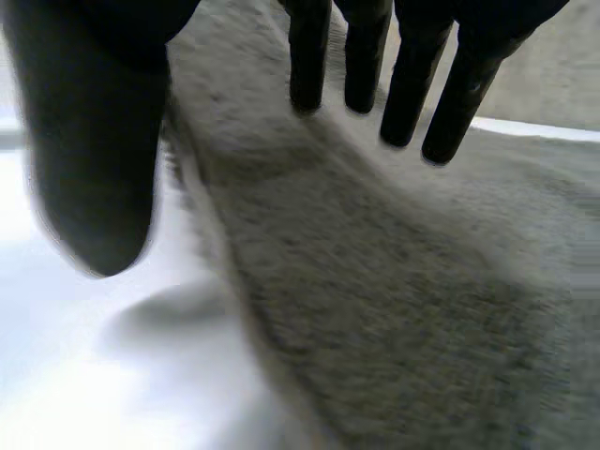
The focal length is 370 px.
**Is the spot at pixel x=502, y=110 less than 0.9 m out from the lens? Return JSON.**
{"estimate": true}

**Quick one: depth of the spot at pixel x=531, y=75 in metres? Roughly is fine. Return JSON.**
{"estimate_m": 0.54}

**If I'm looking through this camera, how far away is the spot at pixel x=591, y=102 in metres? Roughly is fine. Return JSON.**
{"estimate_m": 0.51}

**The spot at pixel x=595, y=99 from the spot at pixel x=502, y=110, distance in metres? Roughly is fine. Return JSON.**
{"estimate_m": 0.12}

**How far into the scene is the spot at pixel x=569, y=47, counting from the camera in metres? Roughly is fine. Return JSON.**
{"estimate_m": 0.51}

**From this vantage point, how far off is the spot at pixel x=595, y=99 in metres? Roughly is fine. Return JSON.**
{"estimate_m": 0.51}

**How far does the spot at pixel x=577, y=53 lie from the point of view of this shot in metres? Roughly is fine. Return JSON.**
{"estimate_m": 0.51}

